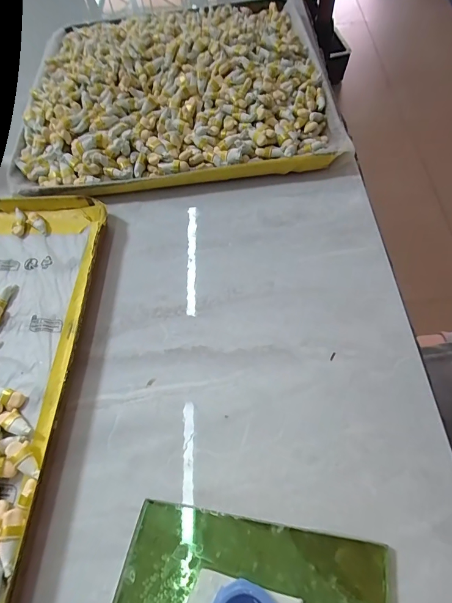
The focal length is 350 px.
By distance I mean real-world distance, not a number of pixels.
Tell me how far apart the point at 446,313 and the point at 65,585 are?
1.147 meters

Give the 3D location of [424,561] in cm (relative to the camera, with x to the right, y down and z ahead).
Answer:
(7.8, 10.2, 14.0)

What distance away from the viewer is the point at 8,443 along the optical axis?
0.166 meters

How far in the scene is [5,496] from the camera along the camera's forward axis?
158 millimetres

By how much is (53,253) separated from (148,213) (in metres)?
0.067

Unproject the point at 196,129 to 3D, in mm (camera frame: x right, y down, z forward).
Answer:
(-21, -126, 257)

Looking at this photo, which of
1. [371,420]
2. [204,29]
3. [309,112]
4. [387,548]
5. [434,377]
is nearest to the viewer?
[387,548]

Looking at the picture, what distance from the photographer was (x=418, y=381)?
175mm

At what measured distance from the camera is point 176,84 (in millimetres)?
281

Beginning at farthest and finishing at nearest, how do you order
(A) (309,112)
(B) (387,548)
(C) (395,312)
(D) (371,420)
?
(A) (309,112), (C) (395,312), (D) (371,420), (B) (387,548)

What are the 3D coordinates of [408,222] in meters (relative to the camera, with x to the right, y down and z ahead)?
(0.815, -0.352, 1.594)

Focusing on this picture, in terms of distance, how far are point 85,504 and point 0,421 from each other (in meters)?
0.060

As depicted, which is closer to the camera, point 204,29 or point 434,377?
point 204,29

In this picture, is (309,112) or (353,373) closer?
(353,373)

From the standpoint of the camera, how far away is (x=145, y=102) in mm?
274

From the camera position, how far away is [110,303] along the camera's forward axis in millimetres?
209

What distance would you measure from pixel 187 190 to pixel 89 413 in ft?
0.521

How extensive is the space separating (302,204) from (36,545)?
0.763 feet

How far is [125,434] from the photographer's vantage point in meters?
0.172

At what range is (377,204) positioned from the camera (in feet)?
5.233

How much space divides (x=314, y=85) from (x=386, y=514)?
0.284 m

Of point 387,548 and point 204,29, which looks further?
point 204,29

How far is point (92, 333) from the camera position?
20.0cm
